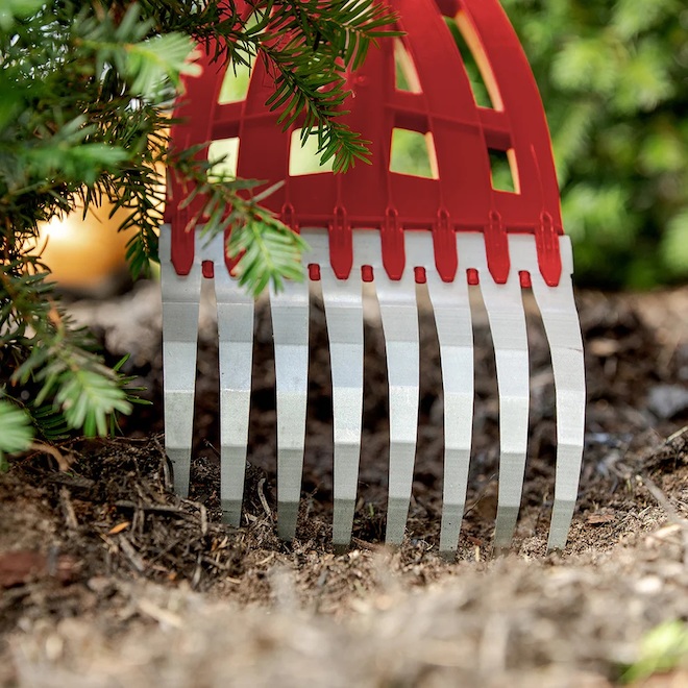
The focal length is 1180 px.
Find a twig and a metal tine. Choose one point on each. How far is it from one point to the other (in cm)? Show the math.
Twig: at (151, 508), depth ≈ 44.4 cm
Metal tine: at (565, 387), depth ≈ 48.4 cm
Gap across the image ≈ 16.9 cm
Depth gap = 48.4 − 44.4 = 4.0 cm
Straight-line distance = √(gap across the image² + depth gap²) = √(16.9² + 4.0²) = 17.4 cm
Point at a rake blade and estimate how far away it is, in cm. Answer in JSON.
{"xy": [398, 377], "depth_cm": 47.6}
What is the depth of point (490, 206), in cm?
49.9
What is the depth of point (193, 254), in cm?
47.8
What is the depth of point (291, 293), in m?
0.480
